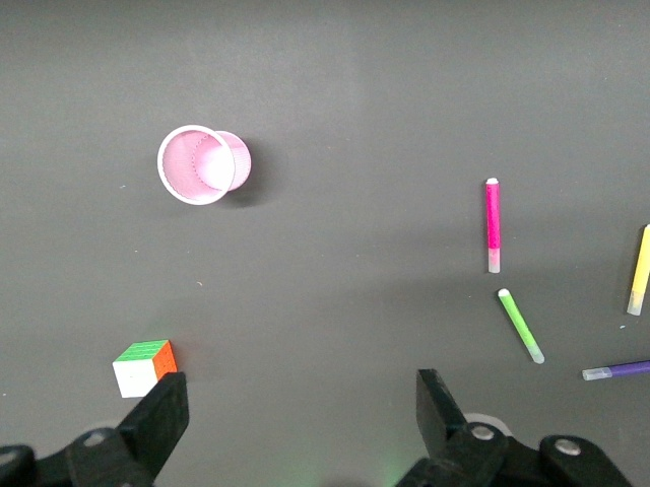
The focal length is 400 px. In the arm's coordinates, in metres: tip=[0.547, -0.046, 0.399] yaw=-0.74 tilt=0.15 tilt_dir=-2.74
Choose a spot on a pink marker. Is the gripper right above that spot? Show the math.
Pink marker: pixel (493, 205)
Where the gripper would land: (338, 228)
Error right in the picture: about 0.208 m
Error up in the picture: about 0.032 m
Picture right, in the arm's axes = (cos(yaw), sin(yaw)) = (cos(-0.74), sin(-0.74)) = (0.738, -0.674)
Picture up, in the arm's axes = (-sin(yaw), cos(yaw)) = (0.674, 0.738)
Move = error right * picture right + error up * picture up = 0.208 * (0.738, -0.674) + 0.032 * (0.674, 0.738) = (0.175, -0.117) m
Goal = tip + move = (0.547, -0.046) + (0.175, -0.117) = (0.722, -0.163) m
Distance to move = sqrt(0.175^2 + (-0.117)^2) = 0.211 m
Lined up (within 0.02 m)? 0.211 >= 0.02, so no
